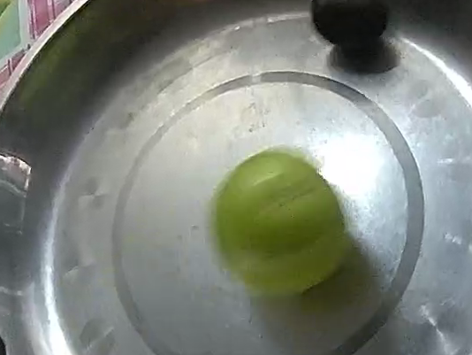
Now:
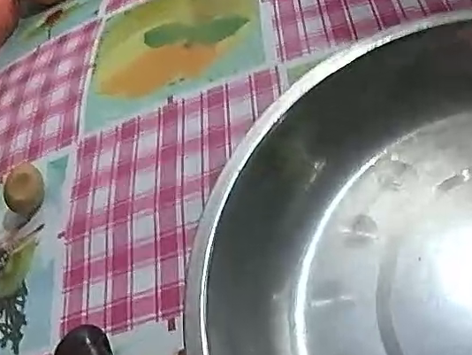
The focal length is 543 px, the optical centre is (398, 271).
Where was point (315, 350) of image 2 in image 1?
[71, 319]
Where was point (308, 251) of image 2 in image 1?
[52, 225]
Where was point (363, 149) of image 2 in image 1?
[92, 108]
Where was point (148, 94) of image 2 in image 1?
out of view
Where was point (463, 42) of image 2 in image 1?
out of view
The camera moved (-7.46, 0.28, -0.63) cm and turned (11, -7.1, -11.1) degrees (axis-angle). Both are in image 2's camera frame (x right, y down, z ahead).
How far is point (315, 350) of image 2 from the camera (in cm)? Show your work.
Match in image 1: (71, 319)
Lens distortion: too large to triangulate
Depth by eye ≈ 19.0 cm
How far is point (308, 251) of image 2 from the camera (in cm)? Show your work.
Match in image 1: (52, 225)
Lens distortion: too large to triangulate
Depth by eye ≈ 20.6 cm
